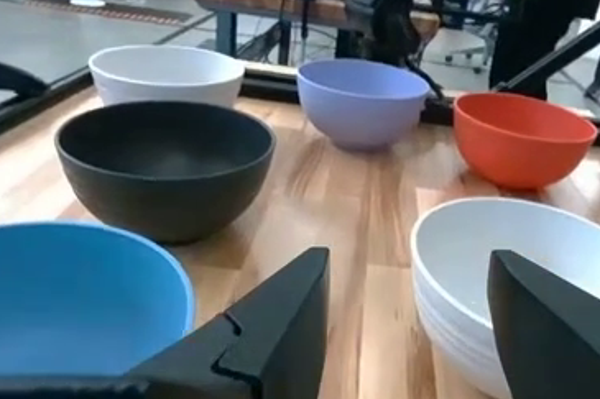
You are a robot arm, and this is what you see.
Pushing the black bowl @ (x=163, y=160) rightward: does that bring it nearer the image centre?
yes
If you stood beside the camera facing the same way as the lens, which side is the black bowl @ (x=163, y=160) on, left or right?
left
